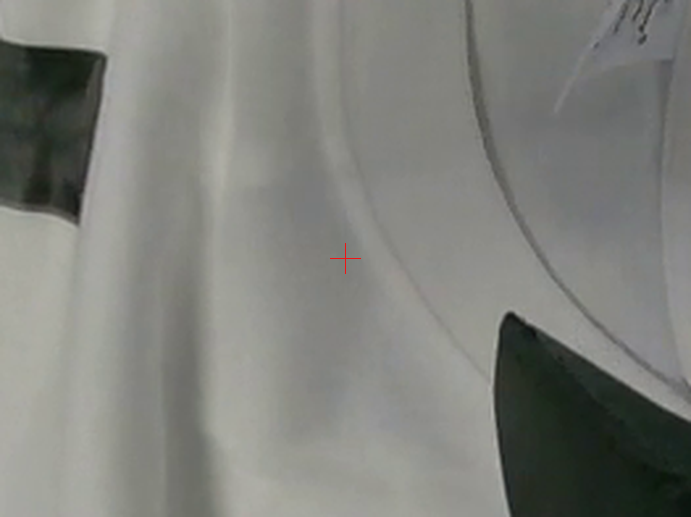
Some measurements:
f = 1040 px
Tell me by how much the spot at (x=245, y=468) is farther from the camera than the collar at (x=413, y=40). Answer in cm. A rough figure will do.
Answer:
Approx. 4 centimeters.
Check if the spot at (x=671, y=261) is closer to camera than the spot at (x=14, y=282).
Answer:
Yes.
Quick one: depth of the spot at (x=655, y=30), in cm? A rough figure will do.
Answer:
Approx. 18 centimeters.
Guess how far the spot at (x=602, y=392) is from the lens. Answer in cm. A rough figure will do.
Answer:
Approx. 12 centimeters.
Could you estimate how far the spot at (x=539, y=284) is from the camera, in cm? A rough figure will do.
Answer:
Approx. 20 centimeters.
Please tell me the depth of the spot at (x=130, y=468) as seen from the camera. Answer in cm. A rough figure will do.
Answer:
Approx. 23 centimeters.
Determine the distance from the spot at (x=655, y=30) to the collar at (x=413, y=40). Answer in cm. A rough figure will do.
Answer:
Approx. 4 centimeters.
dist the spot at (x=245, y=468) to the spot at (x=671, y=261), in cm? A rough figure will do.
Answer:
Approx. 10 centimeters.
